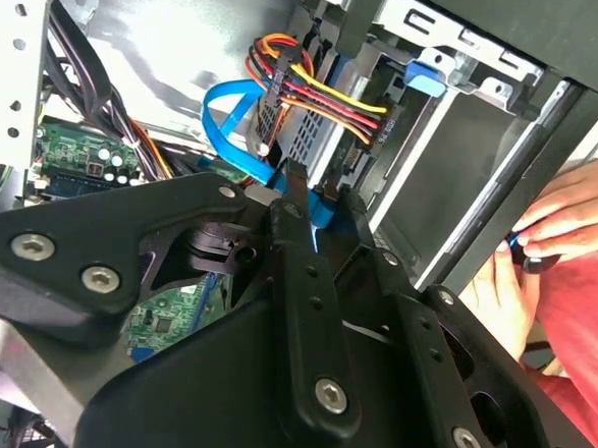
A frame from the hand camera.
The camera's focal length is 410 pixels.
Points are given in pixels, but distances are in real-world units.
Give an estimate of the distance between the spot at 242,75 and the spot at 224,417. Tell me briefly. roughly 28.3 cm
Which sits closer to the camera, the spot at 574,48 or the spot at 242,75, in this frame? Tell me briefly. It's the spot at 574,48.
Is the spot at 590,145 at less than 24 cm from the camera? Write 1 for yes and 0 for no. 0
